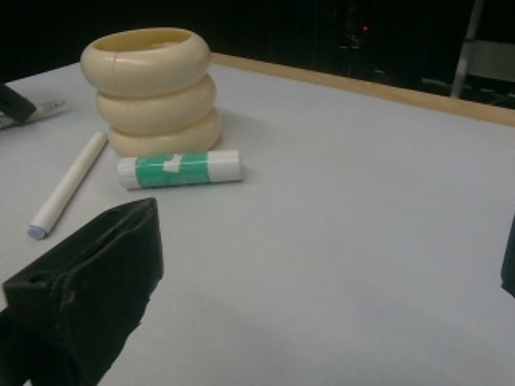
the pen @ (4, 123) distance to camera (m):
0.383
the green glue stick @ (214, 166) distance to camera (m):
0.278
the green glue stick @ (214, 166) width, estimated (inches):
0.9
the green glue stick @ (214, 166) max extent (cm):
9.5
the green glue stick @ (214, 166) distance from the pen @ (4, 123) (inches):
11.2
